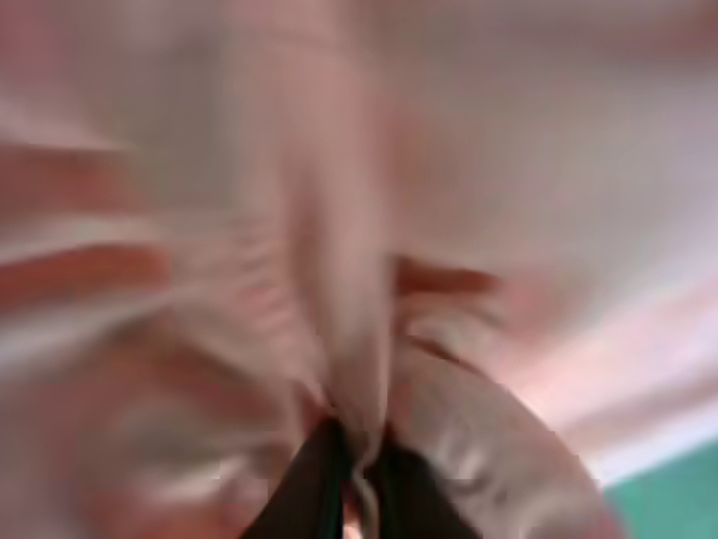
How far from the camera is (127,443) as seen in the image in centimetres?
10.8

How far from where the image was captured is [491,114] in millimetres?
86

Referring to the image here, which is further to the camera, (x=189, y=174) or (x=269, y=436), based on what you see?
(x=269, y=436)

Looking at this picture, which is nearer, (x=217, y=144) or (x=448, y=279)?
(x=217, y=144)

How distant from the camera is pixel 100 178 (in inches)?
3.12

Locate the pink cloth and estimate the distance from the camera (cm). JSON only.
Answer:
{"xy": [350, 300], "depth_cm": 9.8}

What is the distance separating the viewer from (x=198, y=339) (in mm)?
97

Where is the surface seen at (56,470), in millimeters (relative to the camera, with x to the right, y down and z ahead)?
(-67, 45, 108)

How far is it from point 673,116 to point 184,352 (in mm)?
108

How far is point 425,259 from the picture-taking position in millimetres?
99

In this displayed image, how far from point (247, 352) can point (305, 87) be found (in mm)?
53

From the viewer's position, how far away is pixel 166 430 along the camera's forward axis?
0.355 feet

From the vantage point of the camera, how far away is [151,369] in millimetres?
99

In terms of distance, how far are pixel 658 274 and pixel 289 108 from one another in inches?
3.63

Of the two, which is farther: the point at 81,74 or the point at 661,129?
the point at 661,129

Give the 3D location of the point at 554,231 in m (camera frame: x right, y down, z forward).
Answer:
(0.041, -0.008, 0.102)

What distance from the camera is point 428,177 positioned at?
0.09 metres
